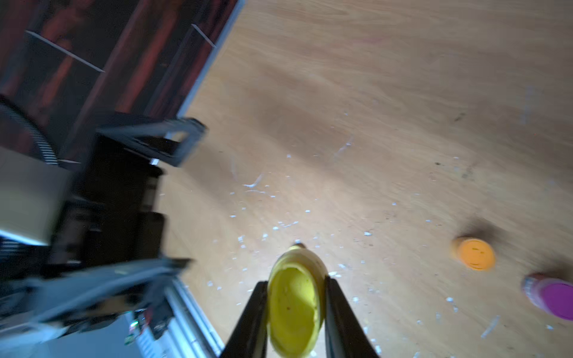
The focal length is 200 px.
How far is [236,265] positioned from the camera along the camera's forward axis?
394mm

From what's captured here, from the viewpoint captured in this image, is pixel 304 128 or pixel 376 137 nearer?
pixel 376 137

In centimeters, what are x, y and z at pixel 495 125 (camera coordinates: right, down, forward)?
(27.2, -6.4, 26.4)

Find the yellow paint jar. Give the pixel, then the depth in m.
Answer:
[295, 307], 0.085 m

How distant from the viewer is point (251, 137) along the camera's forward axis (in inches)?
17.33

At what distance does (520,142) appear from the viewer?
9.87 inches

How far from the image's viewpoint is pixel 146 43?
1.678 ft

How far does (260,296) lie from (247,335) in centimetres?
1.7

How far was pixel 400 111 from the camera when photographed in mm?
318

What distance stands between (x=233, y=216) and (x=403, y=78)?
1.280 ft

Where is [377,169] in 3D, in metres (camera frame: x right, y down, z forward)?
(0.138, -0.012, 0.316)

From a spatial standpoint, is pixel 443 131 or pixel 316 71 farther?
pixel 316 71

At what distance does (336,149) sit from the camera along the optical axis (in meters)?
0.351

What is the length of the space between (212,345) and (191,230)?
0.218 m

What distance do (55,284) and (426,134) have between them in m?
0.395

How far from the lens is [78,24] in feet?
1.371

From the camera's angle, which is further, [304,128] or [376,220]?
[304,128]

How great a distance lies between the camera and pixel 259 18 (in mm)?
504
